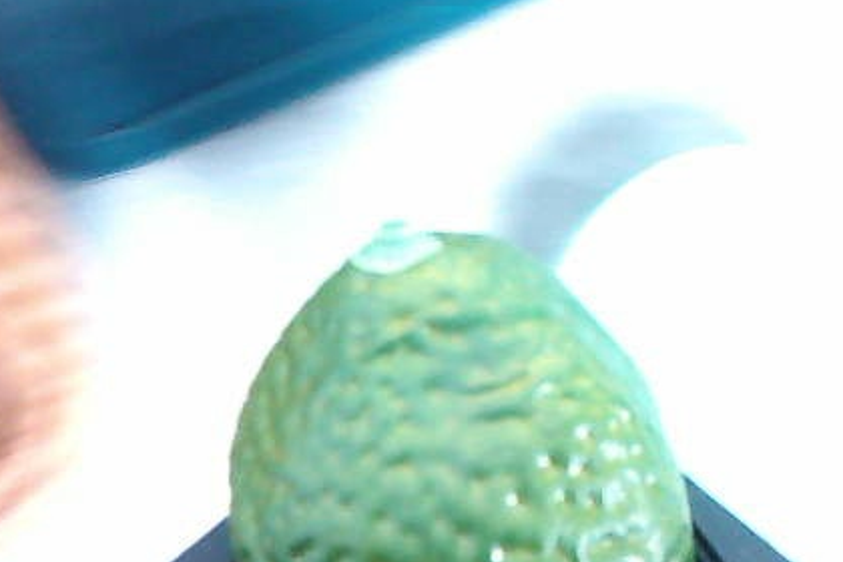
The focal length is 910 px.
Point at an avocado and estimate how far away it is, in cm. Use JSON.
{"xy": [462, 500], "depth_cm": 7.7}
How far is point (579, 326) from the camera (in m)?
0.091
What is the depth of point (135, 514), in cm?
26.7
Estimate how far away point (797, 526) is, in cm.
33.6
